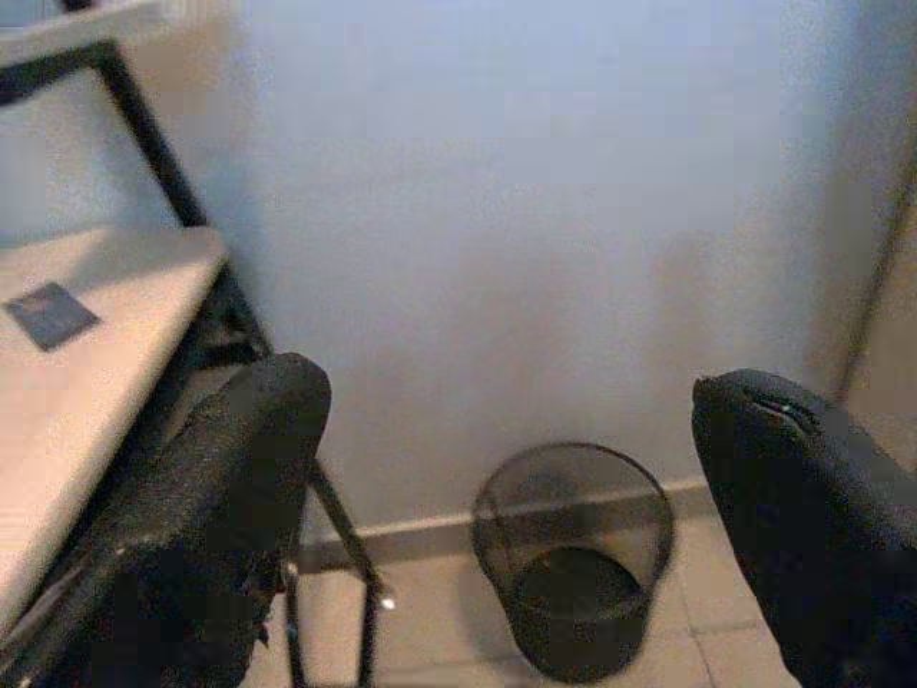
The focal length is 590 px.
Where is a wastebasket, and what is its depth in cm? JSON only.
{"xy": [575, 523], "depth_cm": 97.1}
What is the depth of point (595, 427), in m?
0.87
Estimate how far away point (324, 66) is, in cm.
55.5
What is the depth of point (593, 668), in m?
0.84
